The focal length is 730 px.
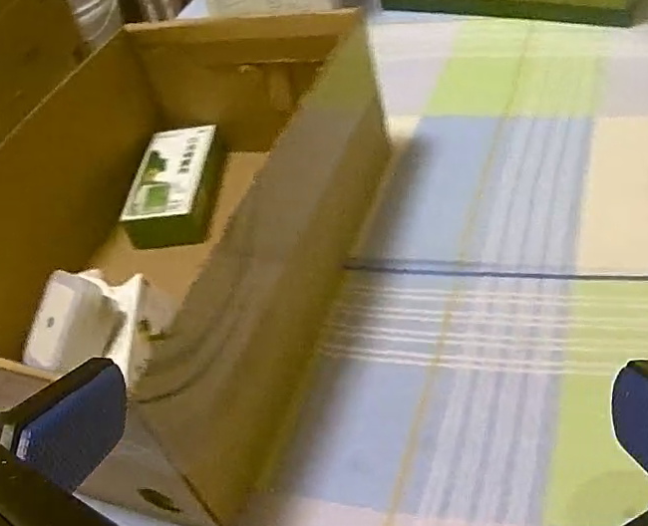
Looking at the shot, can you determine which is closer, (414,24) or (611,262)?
(611,262)

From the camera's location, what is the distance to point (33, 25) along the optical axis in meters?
1.396

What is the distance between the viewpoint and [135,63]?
0.603 metres

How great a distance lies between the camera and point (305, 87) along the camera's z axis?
56.2cm

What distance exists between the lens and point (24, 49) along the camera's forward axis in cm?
136.5

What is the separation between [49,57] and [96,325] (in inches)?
48.27

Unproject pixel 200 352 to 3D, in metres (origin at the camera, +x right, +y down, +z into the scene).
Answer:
(-0.057, 0.041, 0.340)

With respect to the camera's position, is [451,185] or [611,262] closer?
[611,262]

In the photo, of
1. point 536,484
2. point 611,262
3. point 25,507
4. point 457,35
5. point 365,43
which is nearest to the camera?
point 25,507

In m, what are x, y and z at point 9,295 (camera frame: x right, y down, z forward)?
(-0.220, 0.026, 0.492)

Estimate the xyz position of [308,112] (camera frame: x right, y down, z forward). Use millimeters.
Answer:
(-9, -87, 428)

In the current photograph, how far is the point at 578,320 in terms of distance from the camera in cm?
43.1

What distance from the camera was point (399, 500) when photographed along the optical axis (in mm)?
376

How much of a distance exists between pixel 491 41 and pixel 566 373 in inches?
15.32

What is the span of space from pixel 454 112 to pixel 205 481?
1.274ft

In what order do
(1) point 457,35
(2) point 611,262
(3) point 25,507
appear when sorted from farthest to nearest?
(1) point 457,35 > (2) point 611,262 > (3) point 25,507

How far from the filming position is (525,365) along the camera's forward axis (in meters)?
0.419

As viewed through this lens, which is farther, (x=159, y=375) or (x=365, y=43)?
(x=365, y=43)

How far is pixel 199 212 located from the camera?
559mm

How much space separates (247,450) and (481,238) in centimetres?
21.8

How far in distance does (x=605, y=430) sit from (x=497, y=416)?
6.0 centimetres

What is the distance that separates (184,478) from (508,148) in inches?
14.23

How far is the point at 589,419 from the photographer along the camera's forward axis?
38.0 cm
